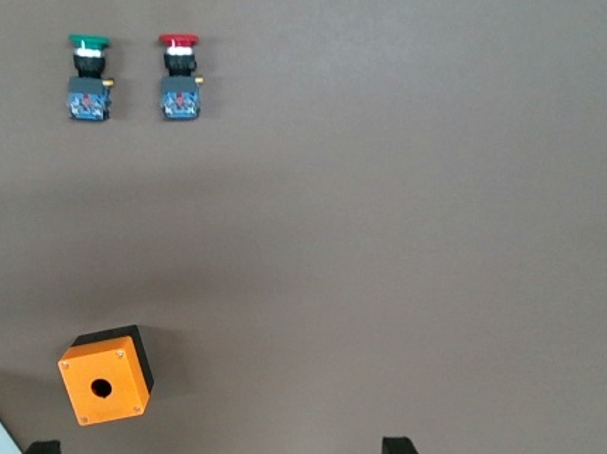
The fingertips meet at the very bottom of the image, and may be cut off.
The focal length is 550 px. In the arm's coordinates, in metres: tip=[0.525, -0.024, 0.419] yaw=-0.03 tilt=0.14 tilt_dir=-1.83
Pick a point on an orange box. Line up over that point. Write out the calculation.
Orange box: pixel (106, 374)
Going straight down, the gripper lands at: (257, 204)
Offset right in the image ≈ -0.155 m
Offset up in the image ≈ -0.165 m
Image right, in the arm's axes = (cos(yaw), sin(yaw)) = (cos(-0.03), sin(-0.03)) = (1.000, -0.030)
Image up, in the arm's axes = (-sin(yaw), cos(yaw)) = (0.030, 1.000)
Move = offset right × image right + offset up × image up = -0.155 × (1.000, -0.030) + (-0.165) × (0.030, 1.000) = (-0.160, -0.160) m
Goal = tip + move = (0.525, -0.024) + (-0.160, -0.160) = (0.365, -0.184) m
Length of the move = √((-0.160)² + (-0.160)²) = 0.226 m
Already lined up (within 0.02 m)? 0.226 ≥ 0.02, so no
